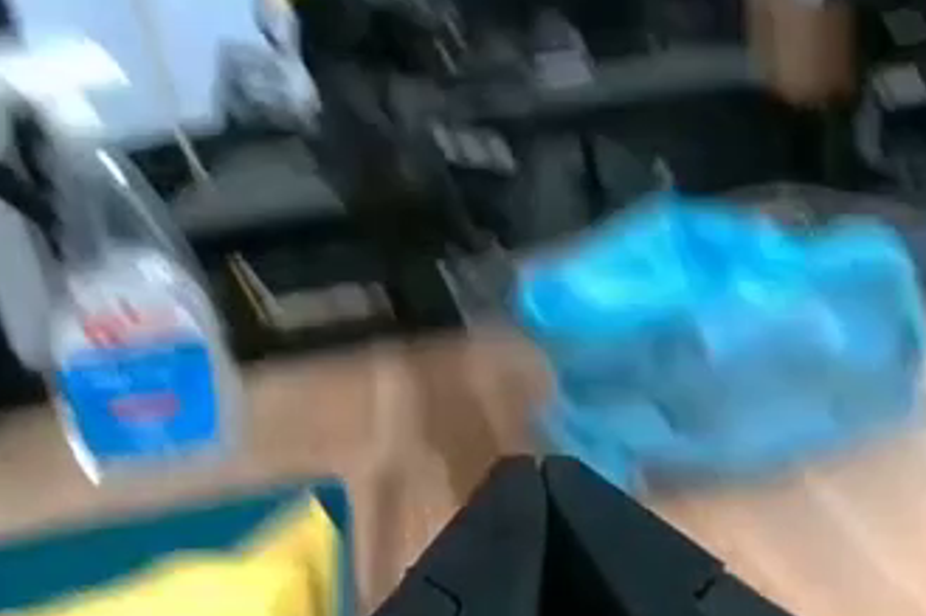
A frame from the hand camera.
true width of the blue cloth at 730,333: 20 cm.
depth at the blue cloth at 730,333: 44 cm.
